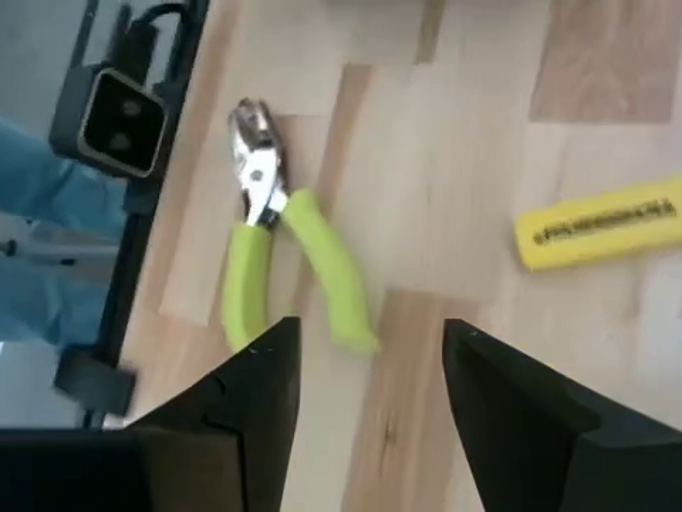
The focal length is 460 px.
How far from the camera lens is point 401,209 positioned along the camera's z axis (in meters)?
0.195

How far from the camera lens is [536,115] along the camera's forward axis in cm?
18.0

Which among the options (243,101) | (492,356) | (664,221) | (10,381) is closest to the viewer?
(492,356)

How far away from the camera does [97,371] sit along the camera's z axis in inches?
9.55

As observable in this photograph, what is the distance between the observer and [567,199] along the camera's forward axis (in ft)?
0.558

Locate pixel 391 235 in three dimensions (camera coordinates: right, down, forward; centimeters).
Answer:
(2.1, -0.9, 19.5)

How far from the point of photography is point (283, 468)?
8.6 centimetres

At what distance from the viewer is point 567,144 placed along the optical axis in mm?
173

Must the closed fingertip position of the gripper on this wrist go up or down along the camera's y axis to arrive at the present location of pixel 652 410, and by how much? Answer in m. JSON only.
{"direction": "down", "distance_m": 0.031}

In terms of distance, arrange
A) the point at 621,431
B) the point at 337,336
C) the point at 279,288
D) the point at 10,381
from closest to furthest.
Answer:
1. the point at 621,431
2. the point at 337,336
3. the point at 279,288
4. the point at 10,381

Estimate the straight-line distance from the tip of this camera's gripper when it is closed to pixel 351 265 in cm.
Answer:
8.4

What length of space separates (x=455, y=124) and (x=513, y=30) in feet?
0.144

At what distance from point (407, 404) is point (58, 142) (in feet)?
0.653

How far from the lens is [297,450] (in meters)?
0.196

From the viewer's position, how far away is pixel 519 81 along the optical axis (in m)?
0.184

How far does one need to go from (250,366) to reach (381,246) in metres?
0.125

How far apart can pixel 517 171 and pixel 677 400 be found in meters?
0.093

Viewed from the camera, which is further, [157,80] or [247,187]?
[157,80]

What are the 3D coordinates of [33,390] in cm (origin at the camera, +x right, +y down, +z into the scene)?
(-94.9, 41.4, 138.3)

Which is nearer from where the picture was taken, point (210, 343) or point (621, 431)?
point (621, 431)

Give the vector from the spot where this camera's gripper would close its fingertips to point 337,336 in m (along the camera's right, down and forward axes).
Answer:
(-0.009, 0.013, 0.072)

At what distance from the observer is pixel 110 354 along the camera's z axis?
24.7cm

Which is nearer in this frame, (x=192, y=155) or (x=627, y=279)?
(x=627, y=279)

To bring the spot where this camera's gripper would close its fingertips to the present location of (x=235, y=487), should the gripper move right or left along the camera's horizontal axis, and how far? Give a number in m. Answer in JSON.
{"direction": "left", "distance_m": 0.021}

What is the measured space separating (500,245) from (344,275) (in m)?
0.061

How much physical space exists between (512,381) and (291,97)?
0.191 meters

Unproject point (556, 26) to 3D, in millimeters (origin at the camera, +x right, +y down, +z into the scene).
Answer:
(84, -90, 182)
